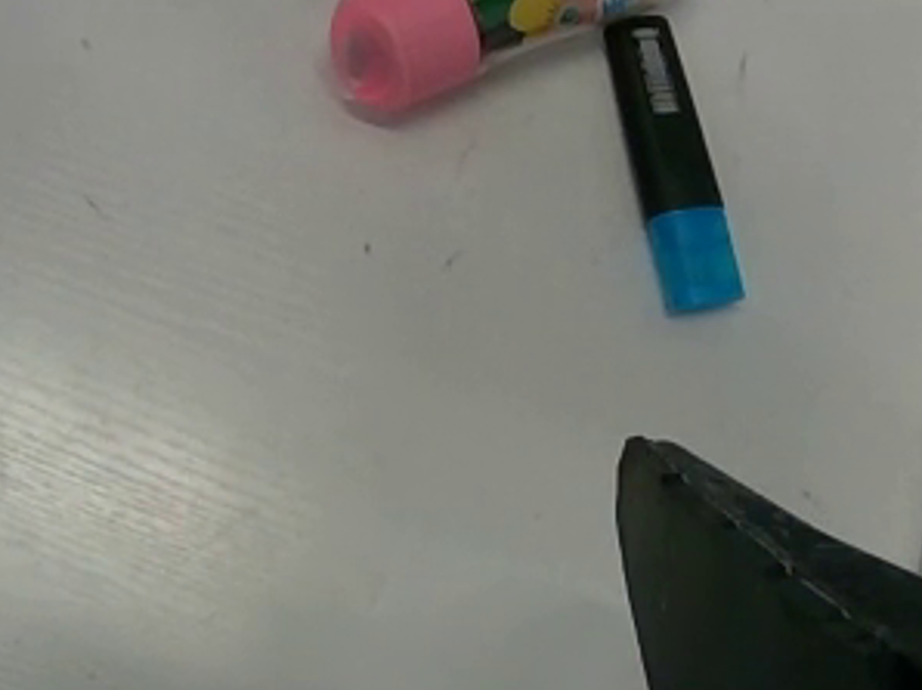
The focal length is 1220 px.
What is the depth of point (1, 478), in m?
0.365
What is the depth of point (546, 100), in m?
0.421
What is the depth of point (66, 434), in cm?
37.1
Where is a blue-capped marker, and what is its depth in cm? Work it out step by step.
Location: (679, 187)
Endpoints: (634, 16), (707, 307)
Span in pixels = sqrt((707 - 634)^2 + (307 - 16)^2) = 300 px
Real span ≈ 10.4 cm
Depth = focal length * real span / span in pixels = 1220 * 10.4 / 300 = 42.3 cm
